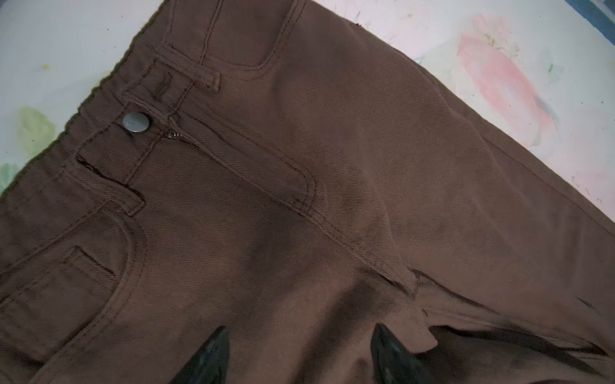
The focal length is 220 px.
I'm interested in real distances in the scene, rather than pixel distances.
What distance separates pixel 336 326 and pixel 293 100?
17.8 centimetres

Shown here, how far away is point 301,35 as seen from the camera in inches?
7.41

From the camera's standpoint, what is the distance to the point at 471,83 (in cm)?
26.7

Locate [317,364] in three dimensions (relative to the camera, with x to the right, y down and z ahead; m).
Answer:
(0.014, 0.115, 0.169)

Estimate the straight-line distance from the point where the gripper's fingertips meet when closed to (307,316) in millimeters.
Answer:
85

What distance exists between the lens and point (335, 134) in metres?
0.186

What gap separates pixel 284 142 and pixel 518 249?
0.281 m

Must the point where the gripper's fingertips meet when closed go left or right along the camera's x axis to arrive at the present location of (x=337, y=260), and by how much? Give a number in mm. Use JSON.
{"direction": "right", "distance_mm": 32}

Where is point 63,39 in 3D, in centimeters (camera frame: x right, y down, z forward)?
(-18.1, -12.1, 16.6)

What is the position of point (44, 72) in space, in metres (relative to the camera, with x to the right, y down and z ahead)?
(-0.191, -0.096, 0.161)

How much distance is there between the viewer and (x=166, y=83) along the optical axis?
0.169 m

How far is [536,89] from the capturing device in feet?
0.972

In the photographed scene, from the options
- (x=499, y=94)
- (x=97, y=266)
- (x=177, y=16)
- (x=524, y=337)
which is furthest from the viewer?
(x=499, y=94)

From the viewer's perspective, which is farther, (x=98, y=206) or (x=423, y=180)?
(x=423, y=180)

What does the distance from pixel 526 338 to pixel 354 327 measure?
0.222 m

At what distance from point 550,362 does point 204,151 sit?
361 mm

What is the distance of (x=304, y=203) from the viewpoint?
0.573 ft

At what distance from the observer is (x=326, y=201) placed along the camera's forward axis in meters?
0.178

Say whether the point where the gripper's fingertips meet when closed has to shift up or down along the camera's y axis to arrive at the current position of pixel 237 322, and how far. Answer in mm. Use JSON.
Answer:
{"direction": "down", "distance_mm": 29}

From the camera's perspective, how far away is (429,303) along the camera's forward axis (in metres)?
0.207

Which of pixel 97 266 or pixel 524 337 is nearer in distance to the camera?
pixel 97 266

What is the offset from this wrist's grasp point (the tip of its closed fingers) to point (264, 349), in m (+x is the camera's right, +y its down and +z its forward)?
(-0.026, 0.050, 0.070)

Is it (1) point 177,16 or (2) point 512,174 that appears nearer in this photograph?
(1) point 177,16

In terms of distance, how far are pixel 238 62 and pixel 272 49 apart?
3.1cm

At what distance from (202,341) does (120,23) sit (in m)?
0.244

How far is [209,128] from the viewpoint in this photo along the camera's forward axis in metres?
0.168

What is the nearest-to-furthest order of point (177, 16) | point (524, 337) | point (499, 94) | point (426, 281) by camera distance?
point (177, 16), point (426, 281), point (524, 337), point (499, 94)
